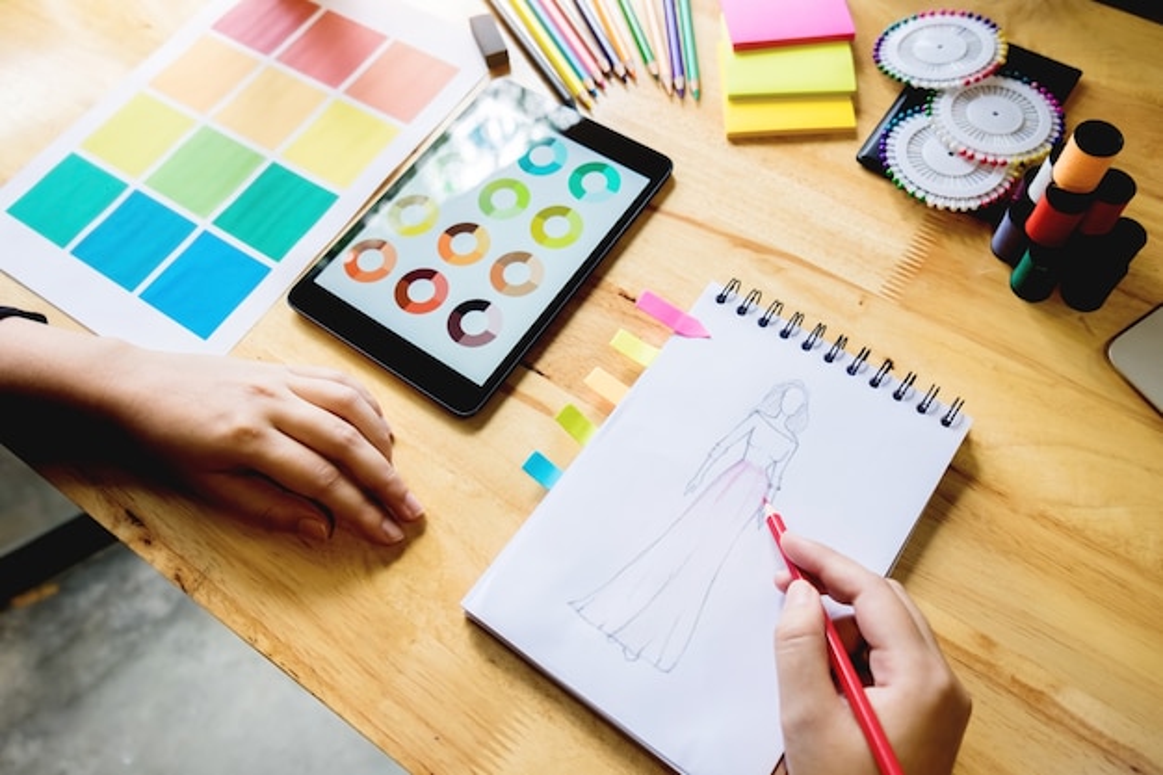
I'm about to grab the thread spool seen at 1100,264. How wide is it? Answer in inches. 1.2 in
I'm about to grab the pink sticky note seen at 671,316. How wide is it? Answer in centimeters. 1.1 cm
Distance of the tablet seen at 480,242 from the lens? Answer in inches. 26.3 in
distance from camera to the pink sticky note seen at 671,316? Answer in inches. 25.5 in
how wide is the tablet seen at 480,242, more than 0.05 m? yep
